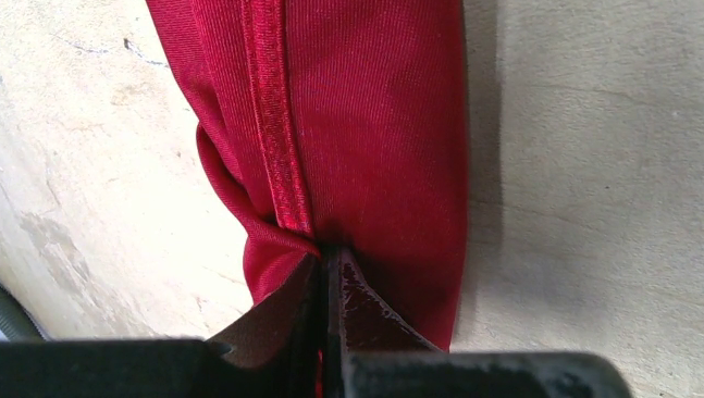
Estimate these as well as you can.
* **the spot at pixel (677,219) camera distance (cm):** 9.8
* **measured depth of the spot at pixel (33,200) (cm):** 30.1
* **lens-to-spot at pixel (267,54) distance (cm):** 10.9
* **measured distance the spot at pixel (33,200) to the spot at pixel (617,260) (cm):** 33.0
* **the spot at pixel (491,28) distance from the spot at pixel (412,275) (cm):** 6.7
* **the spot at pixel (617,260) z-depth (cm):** 11.0
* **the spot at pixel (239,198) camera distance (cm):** 14.3
